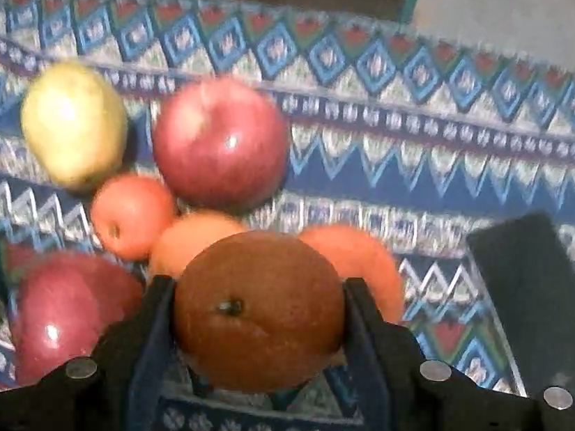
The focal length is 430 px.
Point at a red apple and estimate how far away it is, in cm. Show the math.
Position in the image: (219, 137)
Edges: (152, 134), (287, 152)
Size in pixels = √((287 - 152)² + (152 - 134)²) = 136 px
Real size ≈ 7.0 cm
Depth = focal length · real size / size in pixels = 430 · 7.0 / 136 = 22.1 cm
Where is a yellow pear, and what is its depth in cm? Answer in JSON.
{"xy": [72, 115], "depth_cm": 21.0}
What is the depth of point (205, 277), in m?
0.10
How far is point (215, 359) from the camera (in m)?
0.10
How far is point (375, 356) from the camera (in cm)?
8.3
